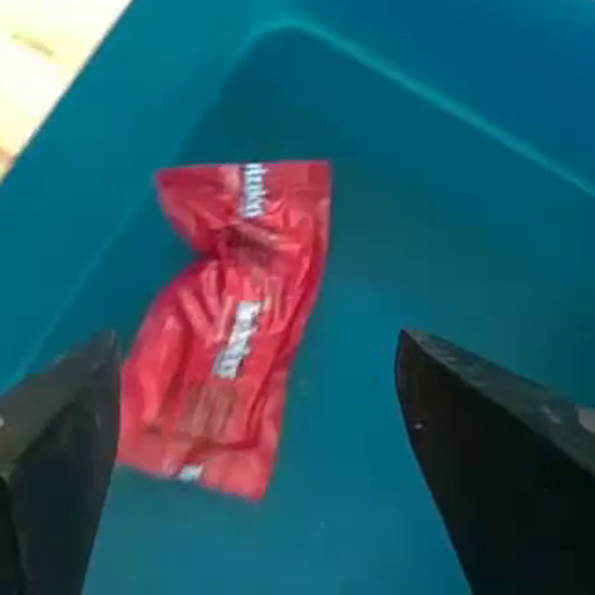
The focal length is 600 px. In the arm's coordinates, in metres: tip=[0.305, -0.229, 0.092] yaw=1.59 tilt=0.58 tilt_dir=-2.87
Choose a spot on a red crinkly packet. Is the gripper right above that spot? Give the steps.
Red crinkly packet: pixel (218, 338)
Spot straight below the gripper: (296, 370)
Gap right in the image: about -0.024 m
Gap up in the image: about 0.009 m
Image right, in the arm's axes = (cos(yaw), sin(yaw)) = (cos(1.59), sin(1.59)) = (-0.019, 1.000)
Image up, in the arm's axes = (-sin(yaw), cos(yaw)) = (-1.000, -0.019)
Move = gap right * image right + gap up * image up = -0.024 * (-0.019, 1.000) + 0.009 * (-1.000, -0.019) = (-0.009, -0.024) m
Target = tip + move = (0.305, -0.229) + (-0.009, -0.024) = (0.296, -0.253) m
Length of the move = sqrt((-0.009)^2 + (-0.024)^2) = 0.026 m
Lined up (within 0.02 m)? 0.026 >= 0.02, so no
